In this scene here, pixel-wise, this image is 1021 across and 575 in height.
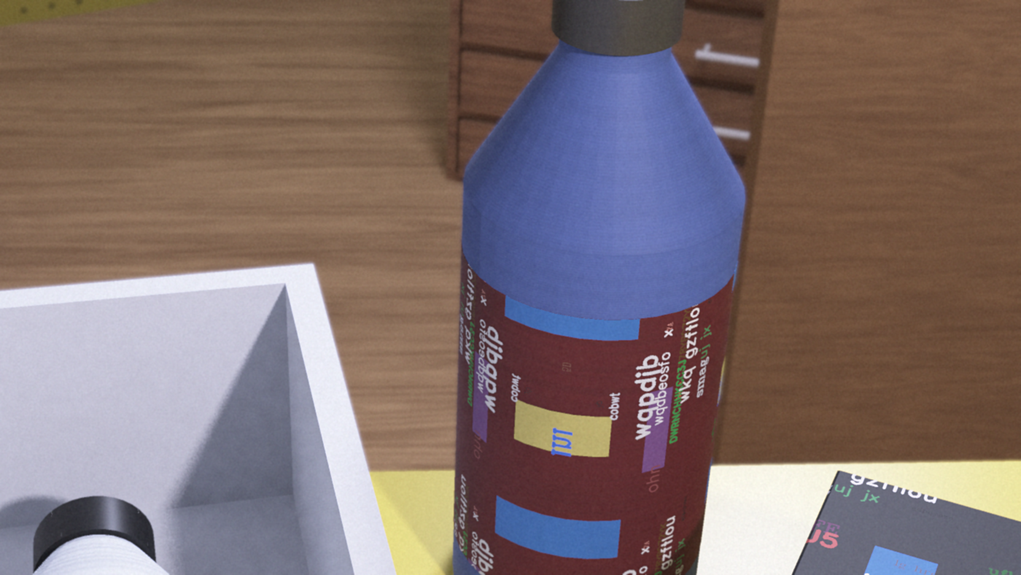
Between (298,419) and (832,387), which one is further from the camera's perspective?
(832,387)

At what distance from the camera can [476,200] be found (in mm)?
393

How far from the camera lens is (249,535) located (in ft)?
1.539

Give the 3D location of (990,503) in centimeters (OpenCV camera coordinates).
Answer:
(14.3, 6.4, 50.0)

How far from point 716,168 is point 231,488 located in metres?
0.177

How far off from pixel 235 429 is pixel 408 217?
1.894m

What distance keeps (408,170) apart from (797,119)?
0.962 m

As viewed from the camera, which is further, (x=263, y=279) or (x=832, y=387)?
(x=832, y=387)

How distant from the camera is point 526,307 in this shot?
1.278 ft

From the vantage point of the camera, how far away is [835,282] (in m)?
1.719

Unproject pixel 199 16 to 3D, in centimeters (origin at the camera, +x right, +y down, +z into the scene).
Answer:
(-54.4, -47.4, 293.2)

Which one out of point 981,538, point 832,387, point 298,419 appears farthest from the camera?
point 832,387

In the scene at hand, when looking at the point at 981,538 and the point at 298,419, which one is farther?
the point at 298,419

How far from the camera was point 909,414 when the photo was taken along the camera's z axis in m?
1.816

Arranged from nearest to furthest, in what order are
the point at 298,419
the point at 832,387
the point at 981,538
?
the point at 981,538 → the point at 298,419 → the point at 832,387

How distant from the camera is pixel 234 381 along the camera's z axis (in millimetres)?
460

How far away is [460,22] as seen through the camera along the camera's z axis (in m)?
2.326

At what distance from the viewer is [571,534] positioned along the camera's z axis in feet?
1.374

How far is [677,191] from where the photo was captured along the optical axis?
1.246 feet

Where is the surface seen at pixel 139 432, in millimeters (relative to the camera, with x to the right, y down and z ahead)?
(-102, 40, 462)

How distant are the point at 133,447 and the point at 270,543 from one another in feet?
0.152

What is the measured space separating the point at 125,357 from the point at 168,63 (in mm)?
2389

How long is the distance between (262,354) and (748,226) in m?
1.263
